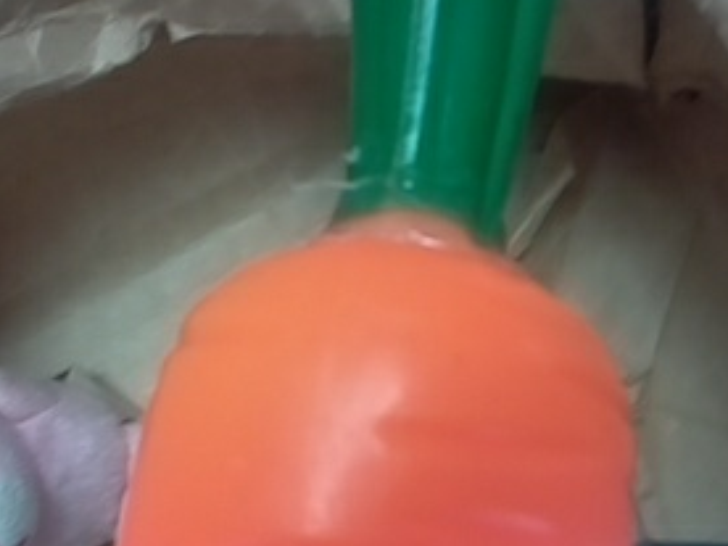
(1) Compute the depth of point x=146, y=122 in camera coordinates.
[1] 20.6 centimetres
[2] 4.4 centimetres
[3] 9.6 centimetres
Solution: [1] 20.6 centimetres
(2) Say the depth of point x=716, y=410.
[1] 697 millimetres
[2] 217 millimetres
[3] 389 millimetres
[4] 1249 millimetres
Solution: [2] 217 millimetres
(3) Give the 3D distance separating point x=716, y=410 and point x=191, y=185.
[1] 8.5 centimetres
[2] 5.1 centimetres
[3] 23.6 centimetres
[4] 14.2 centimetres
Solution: [4] 14.2 centimetres
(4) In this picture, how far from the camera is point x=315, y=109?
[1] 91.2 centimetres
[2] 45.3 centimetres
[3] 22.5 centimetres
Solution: [3] 22.5 centimetres
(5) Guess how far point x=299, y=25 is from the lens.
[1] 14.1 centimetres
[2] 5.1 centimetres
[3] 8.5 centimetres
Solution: [1] 14.1 centimetres
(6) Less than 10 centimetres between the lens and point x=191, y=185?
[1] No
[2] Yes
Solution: [1] No
